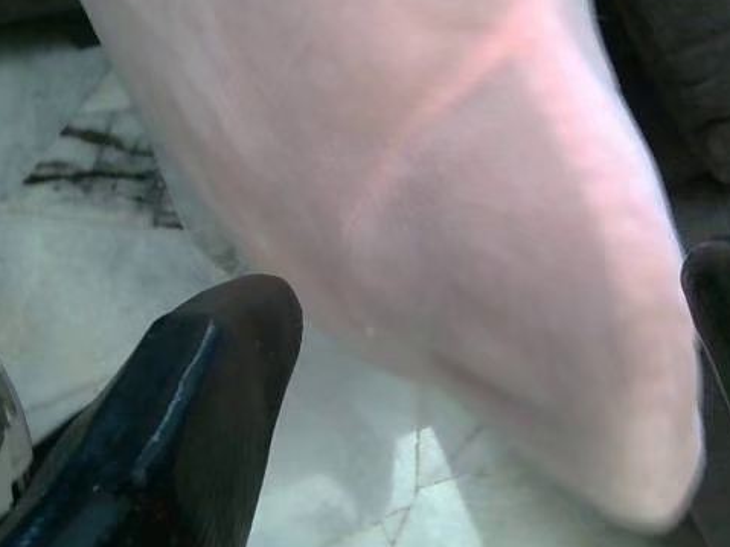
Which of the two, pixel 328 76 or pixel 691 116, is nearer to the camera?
pixel 328 76

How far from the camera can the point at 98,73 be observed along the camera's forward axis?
2.871 ft

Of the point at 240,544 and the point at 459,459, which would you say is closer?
the point at 240,544

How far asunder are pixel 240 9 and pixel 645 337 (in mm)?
133

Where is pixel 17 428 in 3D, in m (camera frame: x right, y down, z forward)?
(-0.234, 0.105, 0.424)

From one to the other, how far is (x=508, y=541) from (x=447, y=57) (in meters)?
0.632

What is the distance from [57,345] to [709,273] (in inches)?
28.56

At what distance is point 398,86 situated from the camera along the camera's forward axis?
0.148m

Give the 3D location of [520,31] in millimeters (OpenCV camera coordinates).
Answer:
(35, -54, 135)

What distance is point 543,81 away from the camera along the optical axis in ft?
0.432

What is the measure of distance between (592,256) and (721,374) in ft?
0.115

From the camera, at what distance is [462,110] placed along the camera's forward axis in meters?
0.140

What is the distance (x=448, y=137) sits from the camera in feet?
0.466

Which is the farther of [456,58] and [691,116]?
[691,116]

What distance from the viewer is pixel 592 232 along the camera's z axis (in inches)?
4.72

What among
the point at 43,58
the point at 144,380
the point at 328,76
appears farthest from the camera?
the point at 43,58

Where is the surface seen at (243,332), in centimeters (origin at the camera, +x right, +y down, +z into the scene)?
(-1.5, 0.7, 7.6)

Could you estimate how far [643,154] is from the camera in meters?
0.129

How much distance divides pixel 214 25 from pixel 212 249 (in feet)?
1.966

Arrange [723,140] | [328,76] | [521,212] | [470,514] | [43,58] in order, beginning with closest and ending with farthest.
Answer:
[521,212], [328,76], [723,140], [470,514], [43,58]

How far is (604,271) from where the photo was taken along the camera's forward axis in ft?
0.388

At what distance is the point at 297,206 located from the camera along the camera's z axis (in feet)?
0.612
